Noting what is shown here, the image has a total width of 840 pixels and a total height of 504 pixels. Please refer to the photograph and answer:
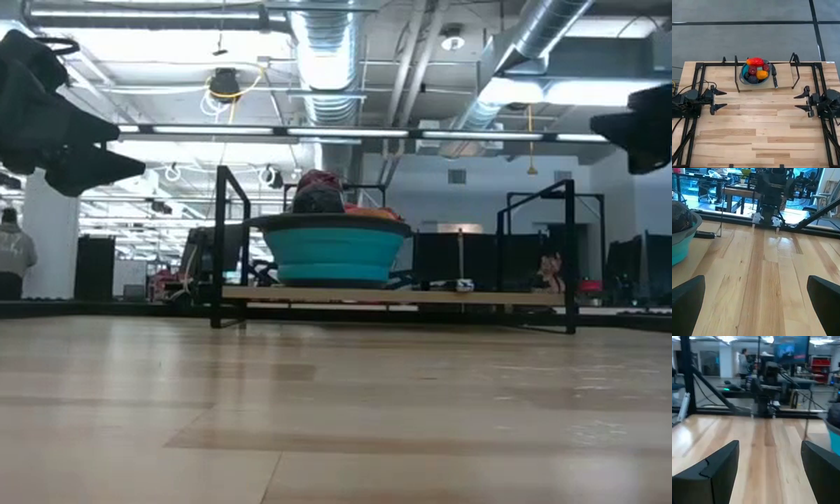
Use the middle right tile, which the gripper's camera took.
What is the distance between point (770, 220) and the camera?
2.368 feet

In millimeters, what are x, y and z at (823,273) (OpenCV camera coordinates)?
(182, 59, 448)

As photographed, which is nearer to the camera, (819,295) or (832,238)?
(819,295)

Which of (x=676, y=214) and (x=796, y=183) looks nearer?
(x=676, y=214)

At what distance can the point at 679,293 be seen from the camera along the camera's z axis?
73mm

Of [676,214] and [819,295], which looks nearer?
[819,295]

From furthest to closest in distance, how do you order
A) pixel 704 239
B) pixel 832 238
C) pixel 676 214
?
1. pixel 832 238
2. pixel 704 239
3. pixel 676 214

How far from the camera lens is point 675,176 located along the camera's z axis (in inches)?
143.43

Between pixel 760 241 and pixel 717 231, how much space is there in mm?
166

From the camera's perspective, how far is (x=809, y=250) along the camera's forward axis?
573 mm

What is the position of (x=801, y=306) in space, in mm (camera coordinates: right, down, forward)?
(90, 107, 322)

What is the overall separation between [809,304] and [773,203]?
0.469 meters

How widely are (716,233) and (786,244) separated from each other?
262mm

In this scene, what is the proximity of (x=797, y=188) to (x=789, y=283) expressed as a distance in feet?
1.033

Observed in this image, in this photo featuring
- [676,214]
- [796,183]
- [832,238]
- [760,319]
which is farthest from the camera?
[832,238]

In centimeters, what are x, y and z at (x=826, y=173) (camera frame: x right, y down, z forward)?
(158.7, -176.2, 374.6)

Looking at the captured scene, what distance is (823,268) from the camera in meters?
0.472

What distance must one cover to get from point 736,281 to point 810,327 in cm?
17.1

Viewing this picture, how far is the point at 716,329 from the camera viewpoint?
24.6 cm

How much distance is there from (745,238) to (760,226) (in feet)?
0.545

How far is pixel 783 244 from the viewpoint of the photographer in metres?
0.593

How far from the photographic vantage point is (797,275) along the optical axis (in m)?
0.420

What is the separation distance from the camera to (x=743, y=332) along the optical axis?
0.249 meters
